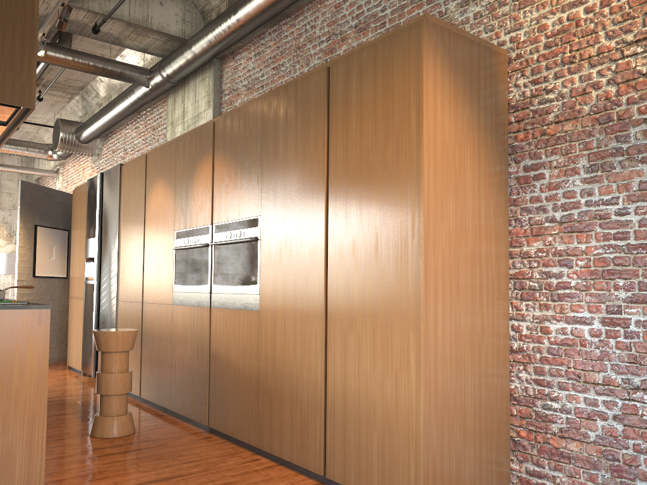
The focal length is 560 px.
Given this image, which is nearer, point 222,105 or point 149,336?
point 149,336

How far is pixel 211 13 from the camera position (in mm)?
7368

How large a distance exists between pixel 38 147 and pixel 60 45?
18.0 ft

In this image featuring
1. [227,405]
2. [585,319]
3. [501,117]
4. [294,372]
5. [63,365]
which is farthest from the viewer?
[63,365]

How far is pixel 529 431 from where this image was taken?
3.67m

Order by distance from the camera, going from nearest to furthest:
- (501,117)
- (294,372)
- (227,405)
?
(501,117), (294,372), (227,405)

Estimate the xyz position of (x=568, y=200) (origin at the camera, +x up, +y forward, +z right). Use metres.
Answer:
(0.38, 3.54, 1.55)

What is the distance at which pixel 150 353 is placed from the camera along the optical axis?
647cm

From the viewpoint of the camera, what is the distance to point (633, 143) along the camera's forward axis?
10.6 feet

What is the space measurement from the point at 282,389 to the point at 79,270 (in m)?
5.87

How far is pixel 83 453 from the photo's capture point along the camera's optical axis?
15.2ft

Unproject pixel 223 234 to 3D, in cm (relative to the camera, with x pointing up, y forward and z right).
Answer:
(24, 519, -93)

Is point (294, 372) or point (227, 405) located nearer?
point (294, 372)

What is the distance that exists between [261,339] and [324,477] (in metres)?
1.21

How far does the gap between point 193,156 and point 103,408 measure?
8.54 ft

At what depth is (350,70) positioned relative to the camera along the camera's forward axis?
384 centimetres

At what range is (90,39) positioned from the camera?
882cm

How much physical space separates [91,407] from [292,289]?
352 cm

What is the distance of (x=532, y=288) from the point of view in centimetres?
368

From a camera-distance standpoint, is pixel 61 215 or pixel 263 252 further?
pixel 61 215

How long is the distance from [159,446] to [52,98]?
9419mm

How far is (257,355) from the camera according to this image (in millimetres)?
4640

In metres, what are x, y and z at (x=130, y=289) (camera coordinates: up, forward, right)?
(-0.37, 7.06, -2.43)
